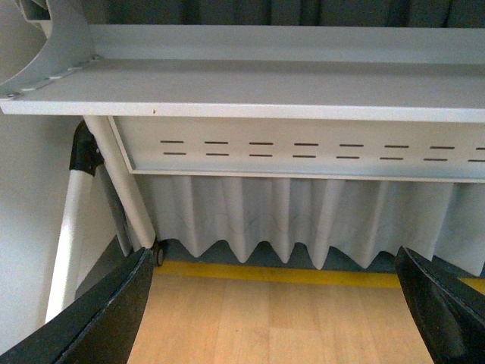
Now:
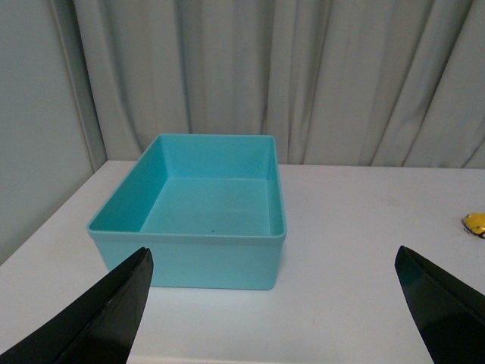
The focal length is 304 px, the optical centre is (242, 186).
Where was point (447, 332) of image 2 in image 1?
on the gripper
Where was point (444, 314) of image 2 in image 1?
on the gripper
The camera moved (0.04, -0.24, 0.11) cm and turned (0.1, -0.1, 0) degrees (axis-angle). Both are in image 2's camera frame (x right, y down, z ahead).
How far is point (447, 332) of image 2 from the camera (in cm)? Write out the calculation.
Match in image 1: it moves with the camera, so can't triangulate
Estimated depth ≈ 7.8 cm
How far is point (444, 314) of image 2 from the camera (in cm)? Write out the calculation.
Match in image 1: it moves with the camera, so can't triangulate
Estimated depth ≈ 7.9 cm
